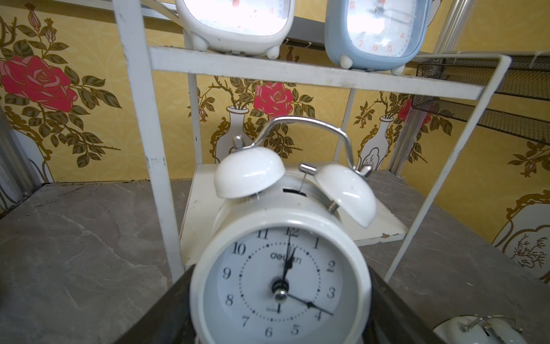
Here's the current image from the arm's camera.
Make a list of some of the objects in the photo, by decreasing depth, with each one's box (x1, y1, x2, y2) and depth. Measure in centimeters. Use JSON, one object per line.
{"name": "blue alarm clock", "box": [325, 0, 432, 75], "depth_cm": 17.9}
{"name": "white square alarm clock", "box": [176, 0, 295, 59], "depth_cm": 14.9}
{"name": "white metal rack", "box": [113, 0, 510, 281], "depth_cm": 10.4}

